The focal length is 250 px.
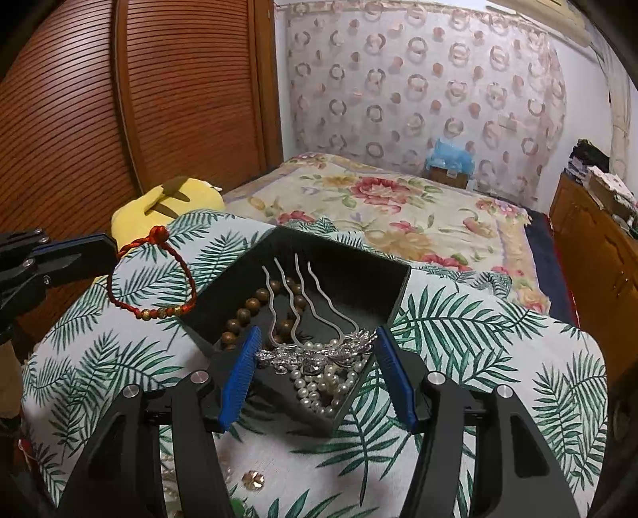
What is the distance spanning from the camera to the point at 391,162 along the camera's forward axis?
1.832 metres

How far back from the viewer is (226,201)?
2.788 feet

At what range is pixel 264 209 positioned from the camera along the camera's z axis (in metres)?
0.883

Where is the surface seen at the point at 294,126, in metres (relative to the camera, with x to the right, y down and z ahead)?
(-0.220, -1.315, 1.986)

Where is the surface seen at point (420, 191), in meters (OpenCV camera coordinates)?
(0.481, -0.361, 1.044)

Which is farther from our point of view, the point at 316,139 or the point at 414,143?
the point at 316,139

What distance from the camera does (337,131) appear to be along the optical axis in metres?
1.858

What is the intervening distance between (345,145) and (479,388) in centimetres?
211.1

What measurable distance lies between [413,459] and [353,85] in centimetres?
212.7

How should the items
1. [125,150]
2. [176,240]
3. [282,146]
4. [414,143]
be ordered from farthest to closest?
[282,146] > [414,143] > [125,150] > [176,240]

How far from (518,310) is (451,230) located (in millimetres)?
712

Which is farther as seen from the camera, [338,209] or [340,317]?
[338,209]

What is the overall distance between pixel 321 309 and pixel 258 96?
1250mm

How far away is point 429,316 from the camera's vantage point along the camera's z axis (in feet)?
0.680

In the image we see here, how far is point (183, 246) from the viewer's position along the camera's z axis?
0.313 metres

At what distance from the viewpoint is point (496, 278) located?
48.2 centimetres

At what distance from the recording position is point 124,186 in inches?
24.89
